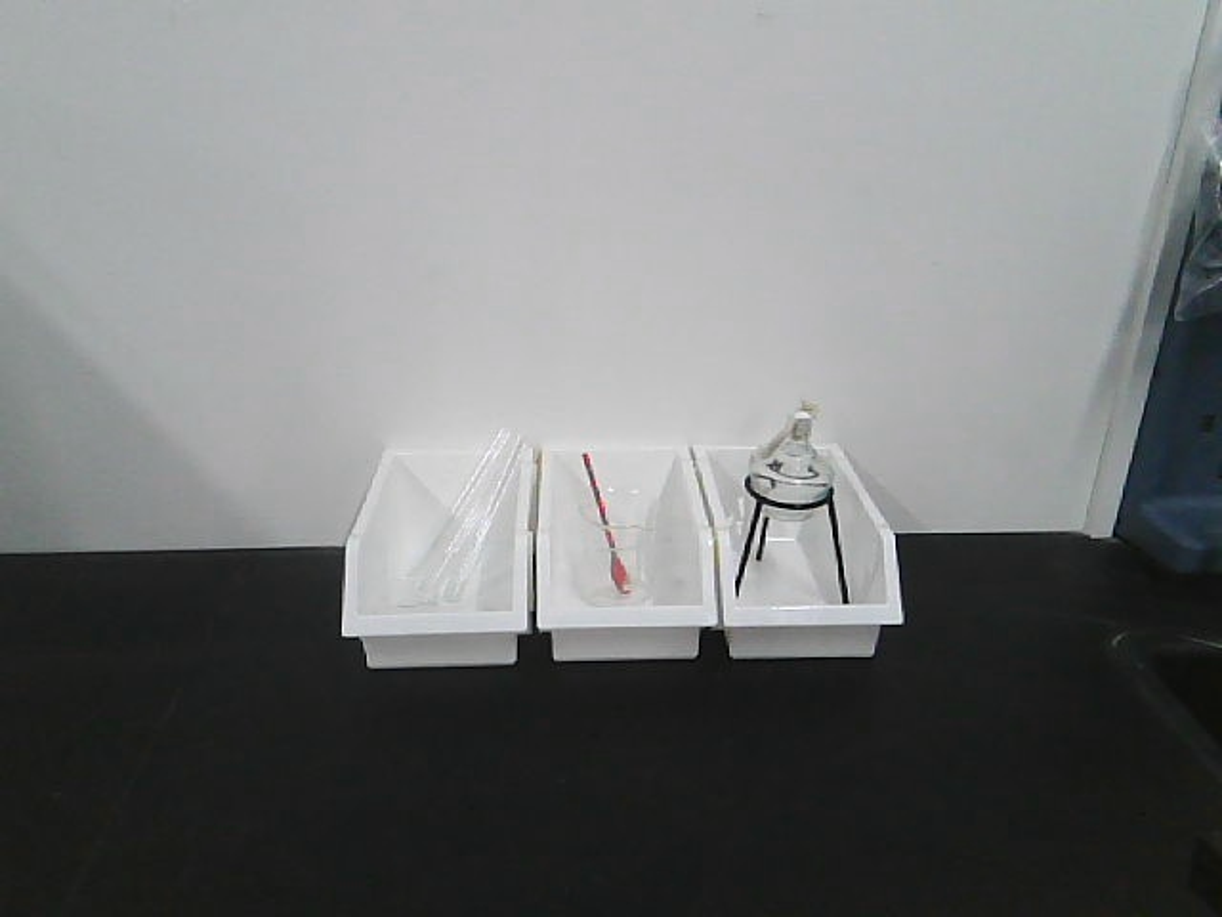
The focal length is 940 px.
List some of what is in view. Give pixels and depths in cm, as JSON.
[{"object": "clear glass tubes", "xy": [472, 518], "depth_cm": 97.2}]
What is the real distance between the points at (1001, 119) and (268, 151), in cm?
67.6
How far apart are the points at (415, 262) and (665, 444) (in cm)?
31.0
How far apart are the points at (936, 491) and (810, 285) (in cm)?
28.3
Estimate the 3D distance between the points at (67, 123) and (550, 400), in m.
0.50
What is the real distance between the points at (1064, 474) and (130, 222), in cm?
98.0
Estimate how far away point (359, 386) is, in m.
0.94
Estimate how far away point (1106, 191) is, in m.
0.90
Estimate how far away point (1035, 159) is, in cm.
88.7
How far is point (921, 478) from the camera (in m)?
1.02
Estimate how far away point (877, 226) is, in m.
0.91
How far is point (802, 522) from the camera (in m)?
1.01
